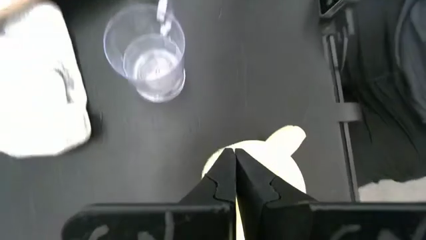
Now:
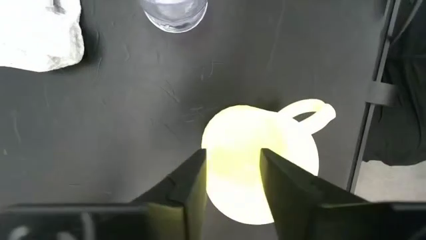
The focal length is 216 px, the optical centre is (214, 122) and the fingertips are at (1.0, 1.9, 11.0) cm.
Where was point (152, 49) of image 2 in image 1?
[147, 117]
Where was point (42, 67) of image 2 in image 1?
[58, 150]
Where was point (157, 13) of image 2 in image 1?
[147, 87]
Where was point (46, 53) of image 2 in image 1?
[62, 136]
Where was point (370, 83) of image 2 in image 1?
[335, 104]
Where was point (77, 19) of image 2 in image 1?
[85, 106]
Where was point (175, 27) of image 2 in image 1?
[163, 96]
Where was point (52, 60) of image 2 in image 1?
[66, 142]
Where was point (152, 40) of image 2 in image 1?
[145, 111]
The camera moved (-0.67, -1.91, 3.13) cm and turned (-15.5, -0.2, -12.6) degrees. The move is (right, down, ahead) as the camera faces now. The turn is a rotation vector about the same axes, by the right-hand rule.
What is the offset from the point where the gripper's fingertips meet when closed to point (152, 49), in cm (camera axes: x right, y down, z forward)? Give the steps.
Match in image 1: (147, 117)
Lens distortion: small
With the camera's turn undone = (147, 117) rotated by (15.5, 0.2, 12.6) degrees = (154, 42)
Parallax in y = 42 - 49 = -7 px, too small to triangulate
Estimated depth ≈ 22.6 cm
Right of the camera = (x - centre x) × depth / focal length = (152 - 214) × 22.6 / 216 = -6.5 cm
Down from the camera = (y - centre y) × depth / focal length = (49 - 122) × 22.6 / 216 = -7.6 cm
From the fingertips = (right, down, depth) - fingertips = (-6.5, -7.6, 22.6) - (1.0, 1.9, 11.0) = (-7.5, -9.5, 11.6) cm
Between the fingers? no
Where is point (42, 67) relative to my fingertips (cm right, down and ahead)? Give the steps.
Match in image 1: (58, 150)
Lens distortion: small
With the camera's turn undone = (58, 150) rotated by (15.5, 0.2, 12.6) degrees = (60, 56)
Parallax in x = 60 - 42 = 18 px
Pixels from centre = 60 - 214 = -154 px
Depth = (focal length × move right - pixels from centre × move ahead) / parallax = (216 × (-0.67) - (-154) × 3.13) / 18 = (-144.72 - (-482.02)) / 18 = 337.3 / 18 = 18.7 cm
Right of the camera ≈ -15.1 cm
Down from the camera ≈ -4.8 cm
From the fingertips = (right, down, depth) - fingertips = (-15.1, -4.8, 18.7) - (1.0, 1.9, 11.0) = (-16.1, -6.7, 7.7) cm
Between the fingers? no
